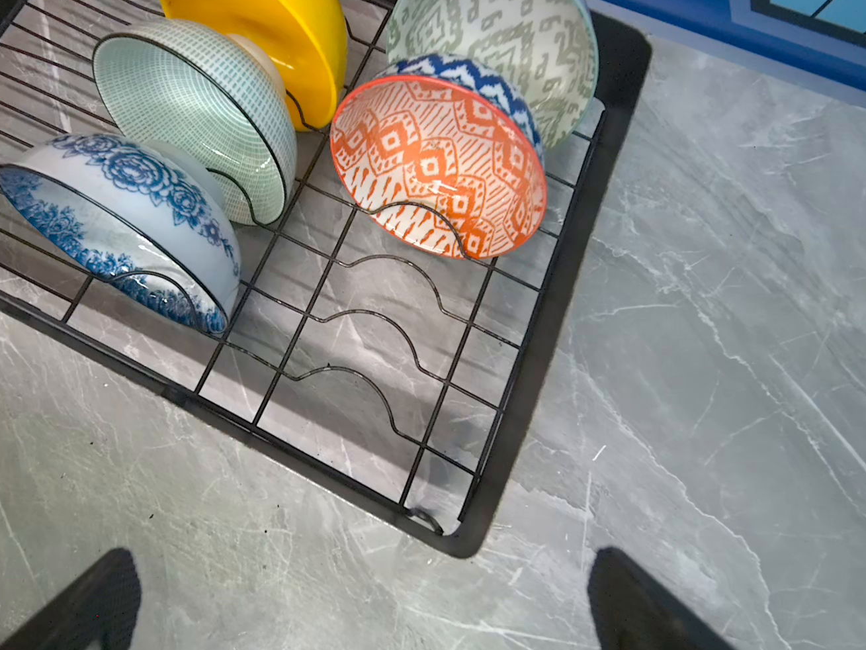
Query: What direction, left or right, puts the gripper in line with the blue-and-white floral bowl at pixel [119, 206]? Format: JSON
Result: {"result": "left"}
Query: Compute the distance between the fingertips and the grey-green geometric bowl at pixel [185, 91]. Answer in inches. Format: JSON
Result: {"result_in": 10.6}
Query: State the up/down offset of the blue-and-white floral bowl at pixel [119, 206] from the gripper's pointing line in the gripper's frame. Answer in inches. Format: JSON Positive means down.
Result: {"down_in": -1.8}
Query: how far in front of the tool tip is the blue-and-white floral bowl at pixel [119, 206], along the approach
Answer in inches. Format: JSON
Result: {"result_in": 4.5}
